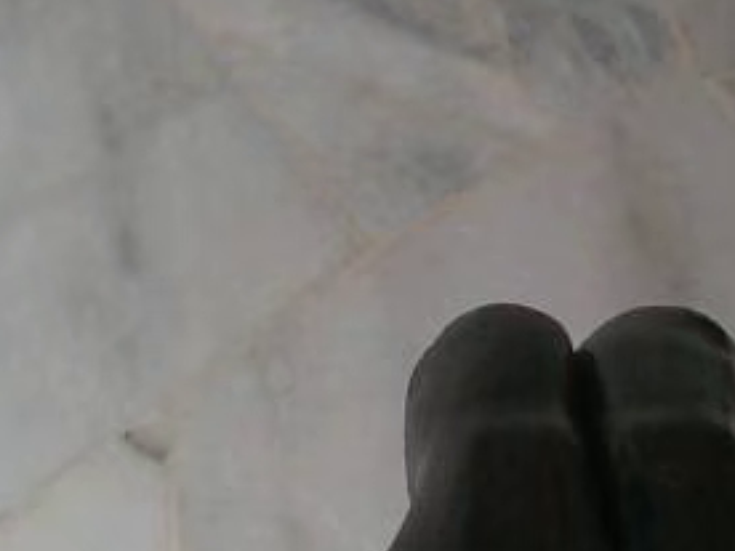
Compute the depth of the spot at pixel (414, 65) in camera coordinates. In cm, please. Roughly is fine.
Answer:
Approx. 69 centimeters.
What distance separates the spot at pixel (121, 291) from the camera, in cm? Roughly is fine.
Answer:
Approx. 70 centimeters.
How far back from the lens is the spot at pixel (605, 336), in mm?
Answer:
Approx. 90 millimeters.
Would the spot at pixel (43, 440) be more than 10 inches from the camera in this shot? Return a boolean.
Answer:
True
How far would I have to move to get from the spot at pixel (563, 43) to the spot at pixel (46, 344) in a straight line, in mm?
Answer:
Approx. 378 millimeters.
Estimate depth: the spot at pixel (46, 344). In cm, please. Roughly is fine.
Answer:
Approx. 70 centimeters.
